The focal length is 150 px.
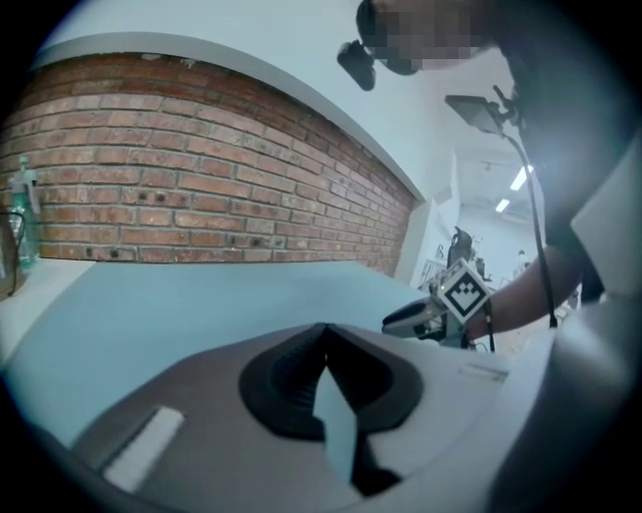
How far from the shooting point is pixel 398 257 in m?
1.53

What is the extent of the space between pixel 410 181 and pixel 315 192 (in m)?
0.80

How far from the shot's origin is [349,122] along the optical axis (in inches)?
19.93

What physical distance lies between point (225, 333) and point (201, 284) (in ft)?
0.63

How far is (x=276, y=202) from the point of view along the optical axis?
21.67 inches

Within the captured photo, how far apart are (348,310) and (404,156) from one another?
3.162ft

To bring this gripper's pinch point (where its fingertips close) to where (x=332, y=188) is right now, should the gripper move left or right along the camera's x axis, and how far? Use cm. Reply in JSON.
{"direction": "right", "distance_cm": 4.6}

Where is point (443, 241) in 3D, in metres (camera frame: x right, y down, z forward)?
(3.278, -0.315, 3.431)

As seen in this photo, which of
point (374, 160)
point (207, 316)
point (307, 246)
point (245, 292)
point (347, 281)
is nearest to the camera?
point (207, 316)

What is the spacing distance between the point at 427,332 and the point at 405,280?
149.0cm

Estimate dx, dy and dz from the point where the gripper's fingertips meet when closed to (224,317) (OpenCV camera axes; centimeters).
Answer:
(-20.9, 7.8, 16.1)

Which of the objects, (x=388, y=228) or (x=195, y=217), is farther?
(x=388, y=228)

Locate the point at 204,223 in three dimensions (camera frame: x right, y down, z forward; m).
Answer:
(-0.375, -0.096, 0.413)

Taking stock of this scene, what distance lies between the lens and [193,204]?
37.4 cm

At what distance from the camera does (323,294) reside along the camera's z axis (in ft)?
1.57

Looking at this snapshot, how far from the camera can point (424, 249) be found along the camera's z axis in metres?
1.49

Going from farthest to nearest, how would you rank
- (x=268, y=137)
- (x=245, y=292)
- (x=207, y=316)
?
1. (x=268, y=137)
2. (x=245, y=292)
3. (x=207, y=316)

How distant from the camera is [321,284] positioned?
0.54 meters

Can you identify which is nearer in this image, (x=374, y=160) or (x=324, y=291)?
(x=324, y=291)

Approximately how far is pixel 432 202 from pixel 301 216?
4.639ft

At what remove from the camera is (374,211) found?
0.98 metres

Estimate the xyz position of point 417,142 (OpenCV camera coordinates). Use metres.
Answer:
(0.708, -0.818, 0.859)

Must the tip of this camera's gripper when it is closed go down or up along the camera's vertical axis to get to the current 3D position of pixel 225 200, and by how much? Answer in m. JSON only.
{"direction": "up", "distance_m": 0.226}

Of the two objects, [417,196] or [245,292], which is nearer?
[245,292]

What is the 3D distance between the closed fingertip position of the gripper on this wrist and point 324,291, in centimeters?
39.5

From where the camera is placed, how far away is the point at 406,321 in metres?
0.24

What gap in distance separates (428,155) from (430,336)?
1526 mm
